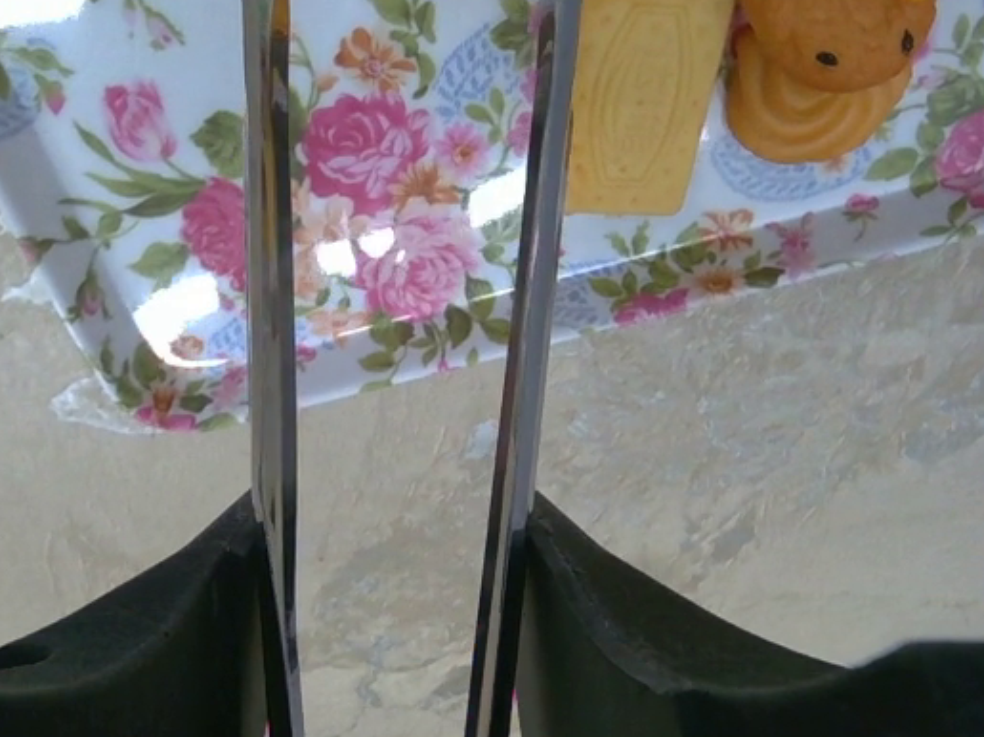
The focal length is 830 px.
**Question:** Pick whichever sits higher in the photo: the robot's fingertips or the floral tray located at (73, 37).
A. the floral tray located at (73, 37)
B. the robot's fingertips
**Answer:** A

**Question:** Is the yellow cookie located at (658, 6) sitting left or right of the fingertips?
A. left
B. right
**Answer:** B

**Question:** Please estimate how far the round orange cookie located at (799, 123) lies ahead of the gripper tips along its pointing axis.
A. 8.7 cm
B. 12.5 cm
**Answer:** A

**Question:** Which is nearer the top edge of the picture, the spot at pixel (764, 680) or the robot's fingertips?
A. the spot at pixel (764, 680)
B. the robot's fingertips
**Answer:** B

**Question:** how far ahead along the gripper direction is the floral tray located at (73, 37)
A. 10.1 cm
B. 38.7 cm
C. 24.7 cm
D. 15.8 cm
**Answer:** A

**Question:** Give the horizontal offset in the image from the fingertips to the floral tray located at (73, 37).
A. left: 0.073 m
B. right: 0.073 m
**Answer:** A

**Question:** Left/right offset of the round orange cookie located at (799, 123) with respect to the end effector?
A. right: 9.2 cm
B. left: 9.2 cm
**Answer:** A

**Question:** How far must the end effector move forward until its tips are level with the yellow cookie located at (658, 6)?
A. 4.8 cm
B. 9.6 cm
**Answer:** B

